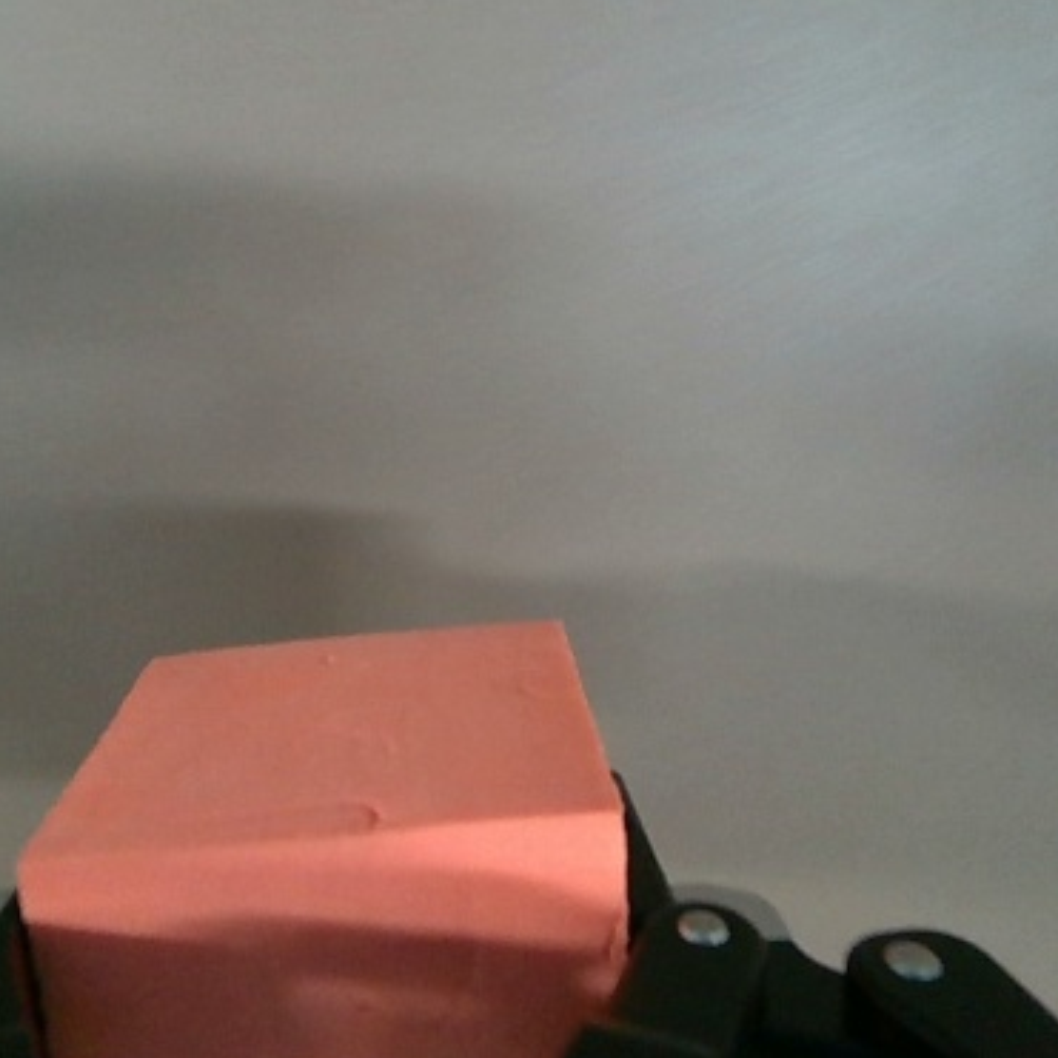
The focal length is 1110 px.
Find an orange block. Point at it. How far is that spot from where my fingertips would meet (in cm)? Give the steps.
Where the fingertips would meet: at (361, 811), depth ≈ 16.4 cm
Orange block: at (329, 862), depth ≈ 10.5 cm
Forward = object depth - fingertip depth = 10.5 - 16.4 = -5.9 cm
Right of the fingertips ≈ 0.1 cm
Down from the fingertips ≈ -1.6 cm
Distance = √(forward² + right² + down²) = √((-5.9)² + 0.1² + (-1.6)²) = 6.1 cm
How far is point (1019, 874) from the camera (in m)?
0.249
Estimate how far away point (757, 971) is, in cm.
10.6
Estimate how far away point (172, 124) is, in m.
0.226
